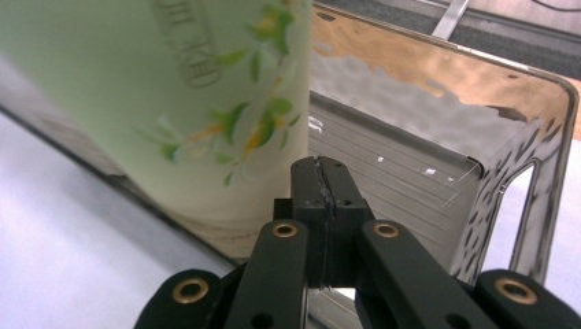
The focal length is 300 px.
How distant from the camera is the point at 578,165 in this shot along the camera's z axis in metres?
0.202

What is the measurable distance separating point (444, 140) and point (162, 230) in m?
0.199

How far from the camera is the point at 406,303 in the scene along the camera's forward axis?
0.167 feet

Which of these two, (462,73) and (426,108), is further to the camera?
(426,108)

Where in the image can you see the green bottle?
(170,88)

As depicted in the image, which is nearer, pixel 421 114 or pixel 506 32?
pixel 421 114

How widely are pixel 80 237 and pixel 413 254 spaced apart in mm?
207

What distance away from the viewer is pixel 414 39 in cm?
16.3

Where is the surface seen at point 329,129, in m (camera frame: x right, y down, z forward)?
(0.030, -0.026, 0.224)

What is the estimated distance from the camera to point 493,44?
114.0 cm

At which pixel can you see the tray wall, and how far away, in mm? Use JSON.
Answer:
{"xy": [547, 137], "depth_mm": 139}

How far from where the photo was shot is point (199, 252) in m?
0.182

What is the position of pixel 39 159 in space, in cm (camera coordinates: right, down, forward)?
(-18.9, -0.3, 22.2)

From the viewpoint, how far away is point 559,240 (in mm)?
178

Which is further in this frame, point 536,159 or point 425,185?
point 425,185

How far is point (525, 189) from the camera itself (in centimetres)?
19.4

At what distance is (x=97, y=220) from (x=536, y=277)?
22.9 centimetres

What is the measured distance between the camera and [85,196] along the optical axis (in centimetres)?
20.5

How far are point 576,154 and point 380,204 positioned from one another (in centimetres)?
14.6
